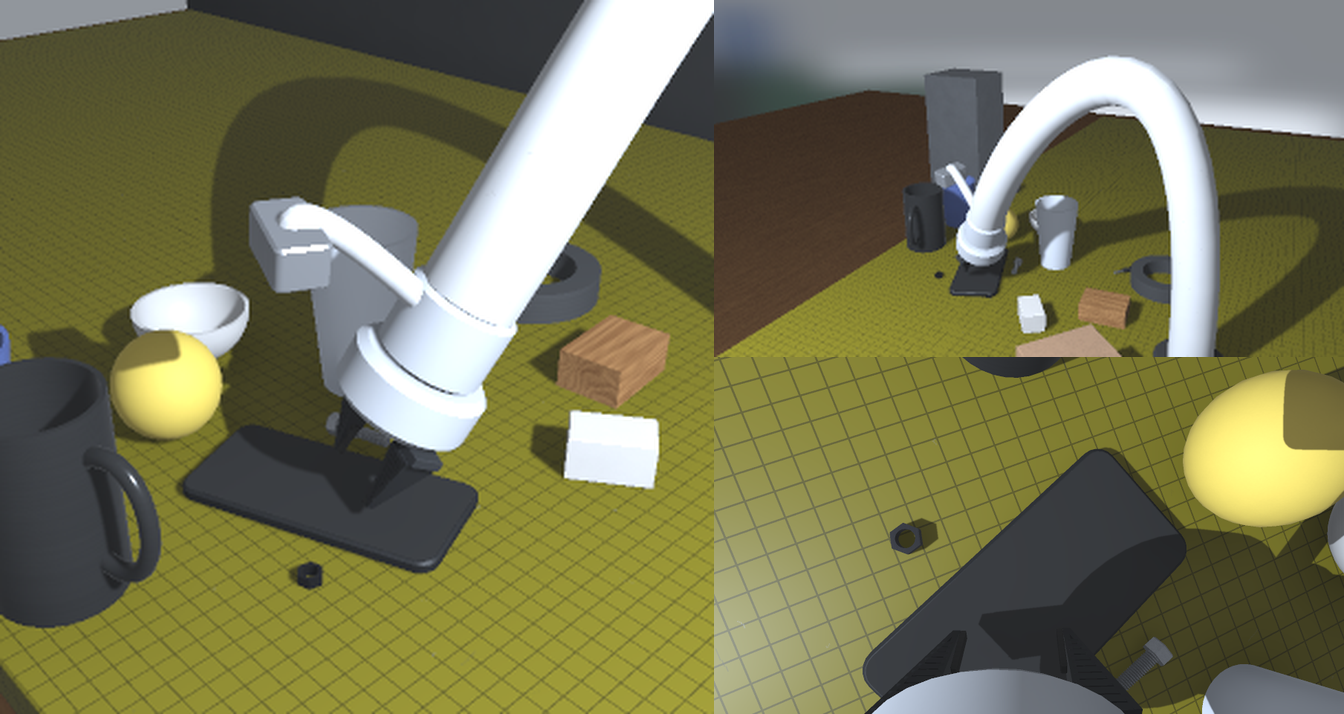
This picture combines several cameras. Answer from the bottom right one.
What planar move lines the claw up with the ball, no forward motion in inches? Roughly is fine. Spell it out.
right by four inches, up by three inches
